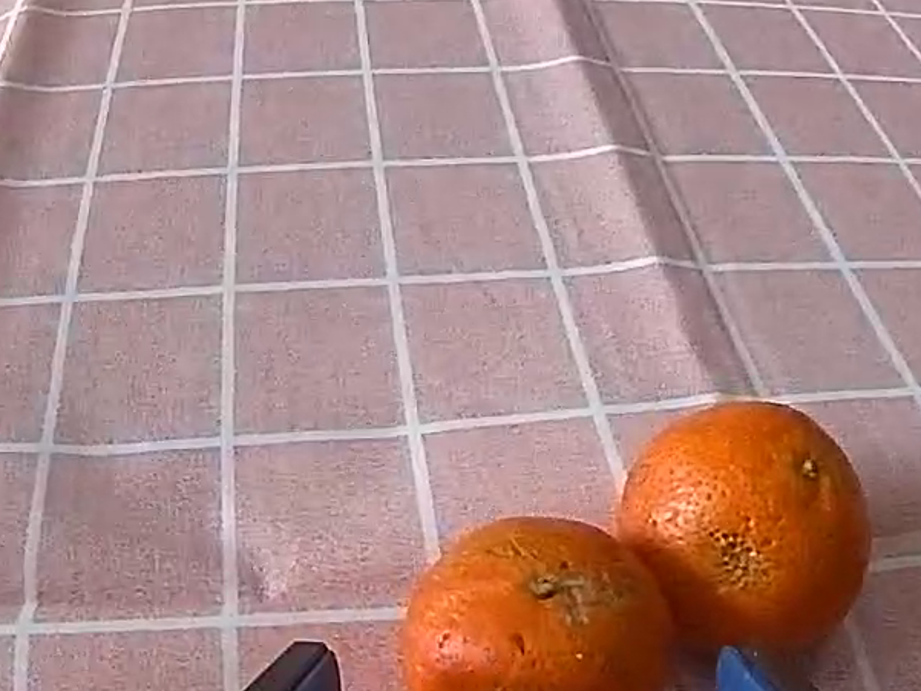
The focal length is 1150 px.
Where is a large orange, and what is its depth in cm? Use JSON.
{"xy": [532, 639], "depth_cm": 16.9}
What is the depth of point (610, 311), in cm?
26.7
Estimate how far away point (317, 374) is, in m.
0.24
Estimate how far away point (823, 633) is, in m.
0.20
